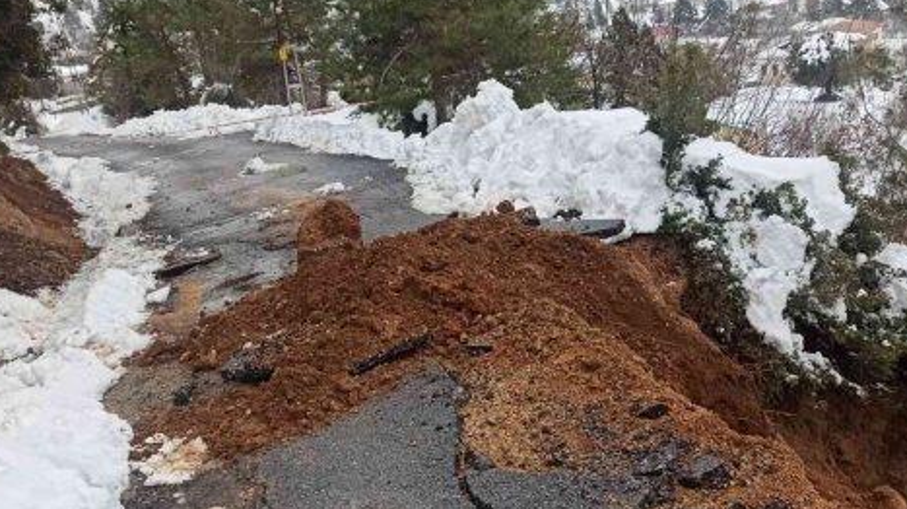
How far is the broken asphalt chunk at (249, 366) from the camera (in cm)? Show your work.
Edges: (219, 370), (274, 370)
Actual size ≈ 37.4 cm
Size in pixels = 274 − 219 = 55 px
Focal length ≈ 800 px
Depth = focal length × actual size ÷ size in pixels = 800 × 37.4 ÷ 55 = 544.0 cm
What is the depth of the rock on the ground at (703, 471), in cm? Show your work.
Edges: (675, 475), (731, 475)
Actual size ≈ 25.0 cm
Size in pixels = 731 − 675 = 56 px
Depth = focal length × actual size ÷ size in pixels = 800 × 25.0 ÷ 56 = 357.1 cm
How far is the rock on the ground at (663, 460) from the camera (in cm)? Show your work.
Edges: (637, 475), (685, 443)
Actual size ≈ 27.2 cm
Size in pixels = √((685 − 637)² + (475 − 443)²) = 58 px
Depth = focal length × actual size ÷ size in pixels = 800 × 27.2 ÷ 58 = 375.2 cm
